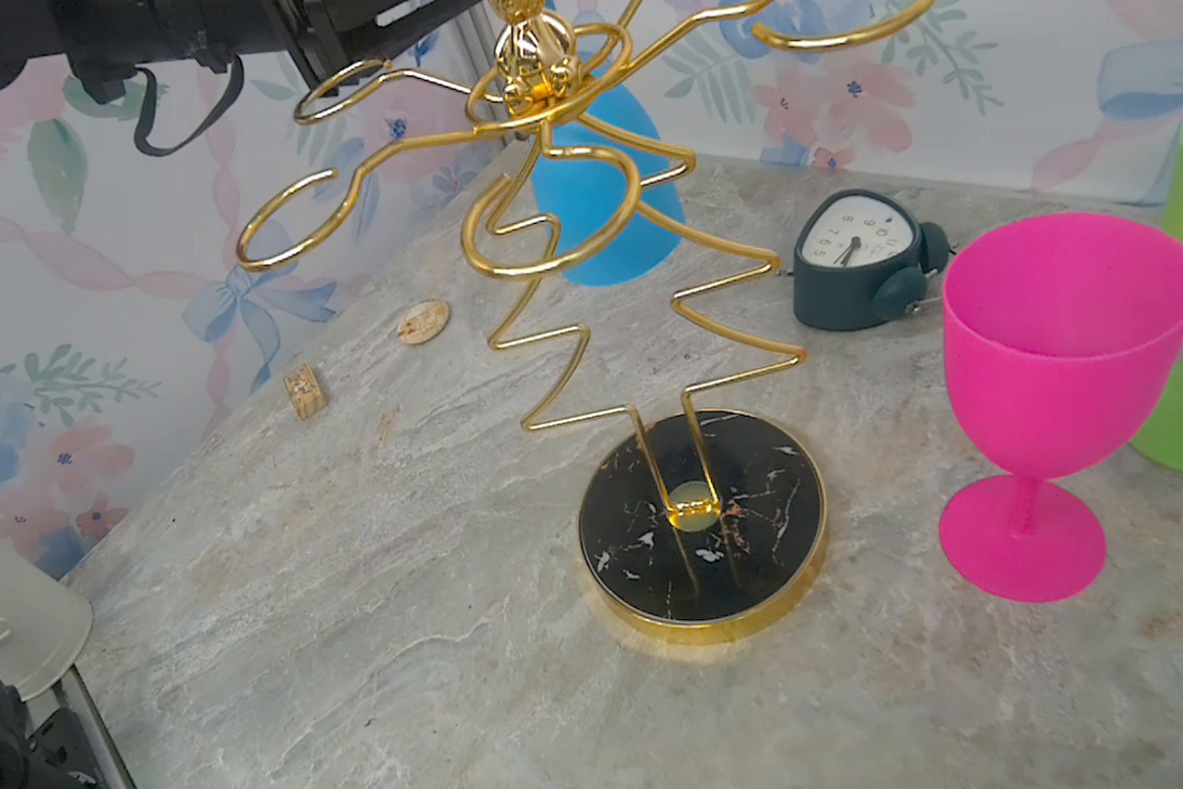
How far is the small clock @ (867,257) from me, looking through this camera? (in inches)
Depth: 19.7 inches.
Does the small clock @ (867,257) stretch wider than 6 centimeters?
yep
